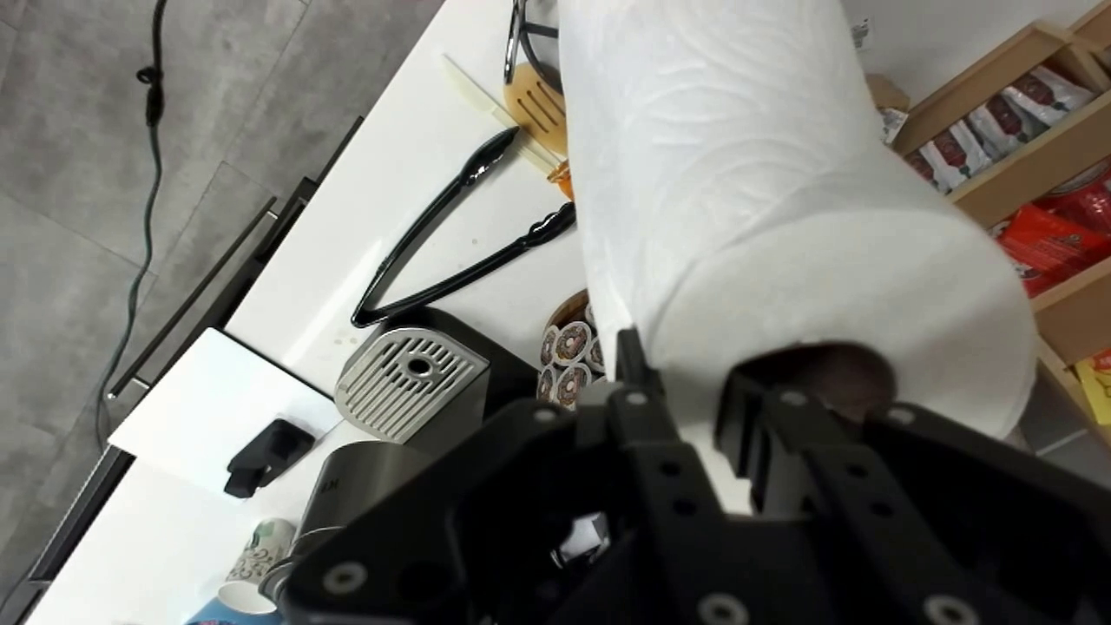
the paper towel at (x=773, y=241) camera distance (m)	0.13
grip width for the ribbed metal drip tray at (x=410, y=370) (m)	0.12
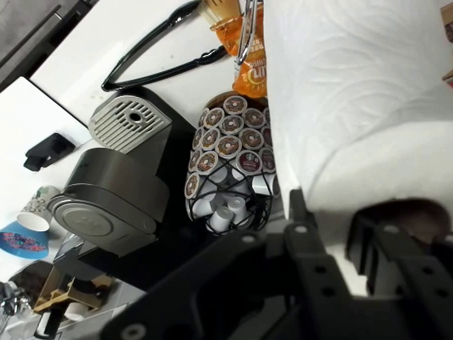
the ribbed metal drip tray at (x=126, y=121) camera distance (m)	0.83
